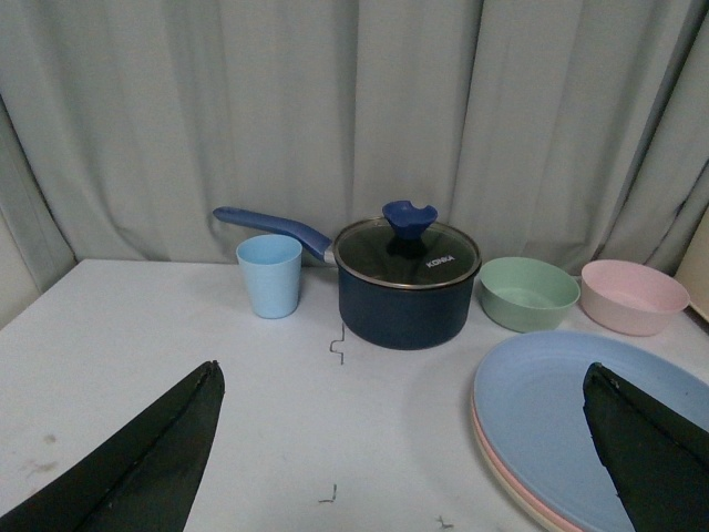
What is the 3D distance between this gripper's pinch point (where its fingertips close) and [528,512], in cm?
29.9

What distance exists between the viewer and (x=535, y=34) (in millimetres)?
451

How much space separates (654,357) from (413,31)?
41.3cm

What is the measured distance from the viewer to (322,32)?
462 mm

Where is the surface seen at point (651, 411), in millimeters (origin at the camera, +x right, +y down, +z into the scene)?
(55, 26, 81)

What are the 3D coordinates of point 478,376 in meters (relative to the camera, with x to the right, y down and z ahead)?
(0.116, 0.097, 0.413)

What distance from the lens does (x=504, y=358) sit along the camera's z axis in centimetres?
44.7

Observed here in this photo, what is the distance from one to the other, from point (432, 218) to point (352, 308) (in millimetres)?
134

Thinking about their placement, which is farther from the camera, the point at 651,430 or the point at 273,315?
the point at 273,315

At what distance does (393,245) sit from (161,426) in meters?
0.451

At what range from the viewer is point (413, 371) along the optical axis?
1.540 feet

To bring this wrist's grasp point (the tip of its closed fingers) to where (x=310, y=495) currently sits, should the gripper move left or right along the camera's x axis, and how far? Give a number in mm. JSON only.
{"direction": "left", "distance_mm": 43}

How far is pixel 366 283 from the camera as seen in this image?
46.0 cm

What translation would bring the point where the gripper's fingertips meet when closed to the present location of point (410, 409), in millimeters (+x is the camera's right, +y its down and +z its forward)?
(45, 109, 320)

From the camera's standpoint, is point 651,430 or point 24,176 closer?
point 651,430

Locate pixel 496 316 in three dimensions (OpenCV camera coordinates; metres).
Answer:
(0.174, 0.053, 0.539)

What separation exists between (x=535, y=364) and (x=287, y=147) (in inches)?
14.63

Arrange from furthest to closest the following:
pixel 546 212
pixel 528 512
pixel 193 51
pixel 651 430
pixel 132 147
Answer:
pixel 546 212 > pixel 132 147 > pixel 193 51 > pixel 528 512 > pixel 651 430

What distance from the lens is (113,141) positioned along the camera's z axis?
21.23 inches

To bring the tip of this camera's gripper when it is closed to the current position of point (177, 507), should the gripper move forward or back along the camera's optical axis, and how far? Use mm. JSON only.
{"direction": "back", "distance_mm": 20}

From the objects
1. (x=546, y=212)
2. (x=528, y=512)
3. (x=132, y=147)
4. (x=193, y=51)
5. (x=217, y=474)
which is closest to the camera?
(x=528, y=512)

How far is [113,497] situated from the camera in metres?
0.063

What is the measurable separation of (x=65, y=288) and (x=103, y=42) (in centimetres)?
32.0

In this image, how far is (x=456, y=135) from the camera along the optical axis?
0.519m

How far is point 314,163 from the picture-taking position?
0.544m

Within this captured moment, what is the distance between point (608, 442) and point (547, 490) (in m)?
0.299
